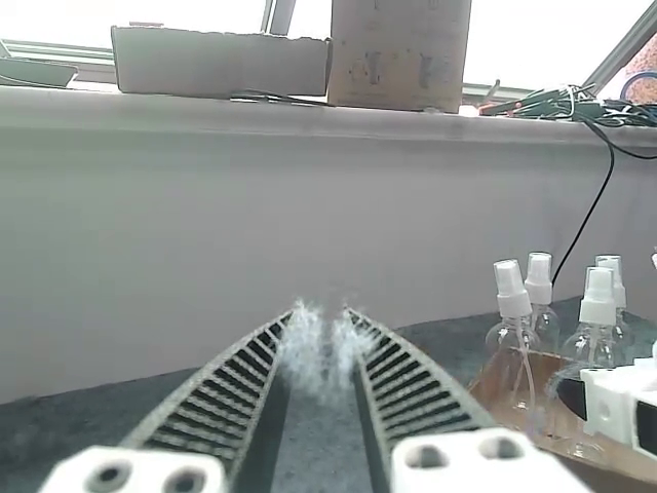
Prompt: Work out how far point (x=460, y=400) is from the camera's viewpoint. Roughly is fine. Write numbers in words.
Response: Four inches

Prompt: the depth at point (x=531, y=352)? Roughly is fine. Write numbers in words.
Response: Fourteen inches

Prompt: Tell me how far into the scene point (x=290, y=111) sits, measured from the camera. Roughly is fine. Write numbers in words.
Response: Seventeen inches

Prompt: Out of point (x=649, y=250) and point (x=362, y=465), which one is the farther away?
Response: Point (x=649, y=250)

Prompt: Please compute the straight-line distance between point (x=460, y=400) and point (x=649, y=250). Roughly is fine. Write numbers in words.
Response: Thirty-two inches

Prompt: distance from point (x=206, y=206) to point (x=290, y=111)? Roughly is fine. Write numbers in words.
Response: Five inches

